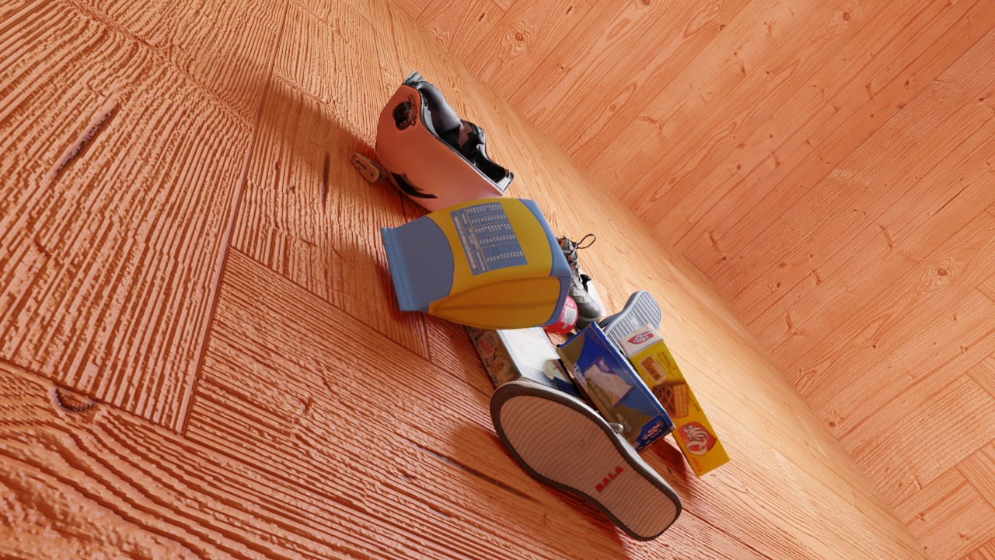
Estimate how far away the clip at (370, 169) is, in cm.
108.3
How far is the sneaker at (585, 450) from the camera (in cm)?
82.8
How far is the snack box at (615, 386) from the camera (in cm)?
100.6
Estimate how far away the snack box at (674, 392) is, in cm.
114.9
